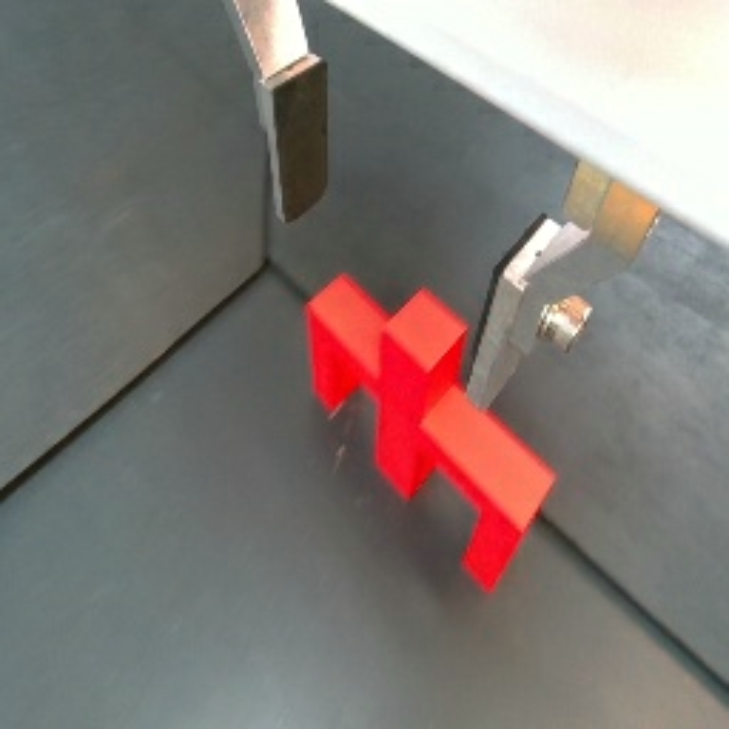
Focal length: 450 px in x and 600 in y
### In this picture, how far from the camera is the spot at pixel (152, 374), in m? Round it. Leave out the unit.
0.34

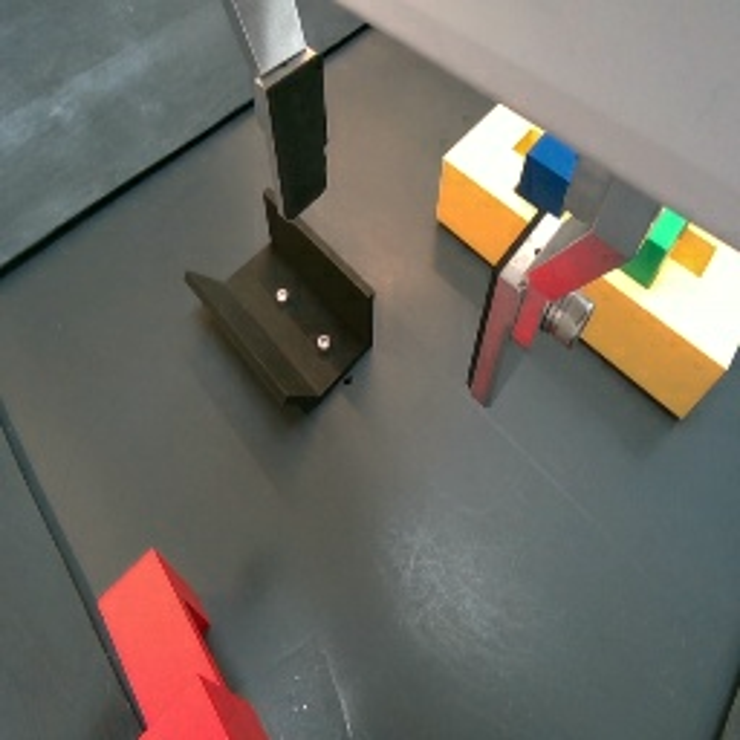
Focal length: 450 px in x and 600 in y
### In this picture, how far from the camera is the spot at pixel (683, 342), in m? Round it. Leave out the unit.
0.30

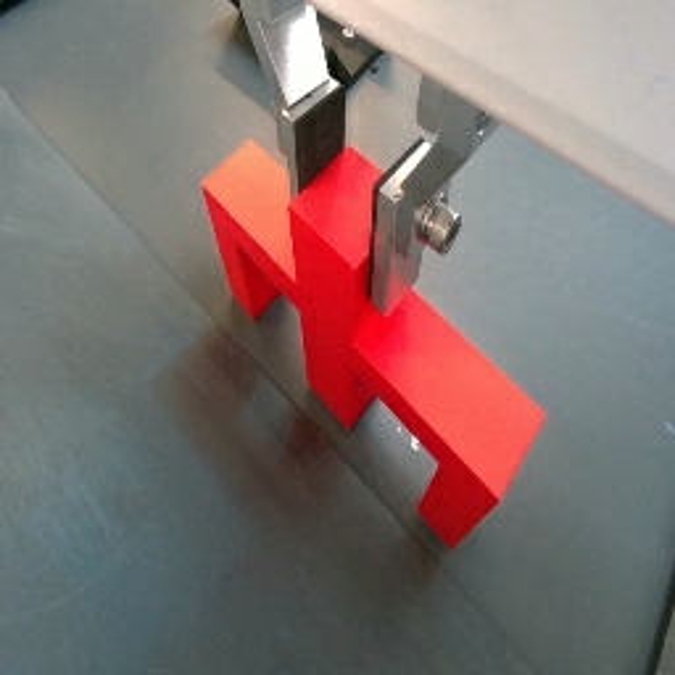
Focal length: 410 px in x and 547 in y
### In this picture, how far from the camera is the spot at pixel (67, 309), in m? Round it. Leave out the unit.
0.23

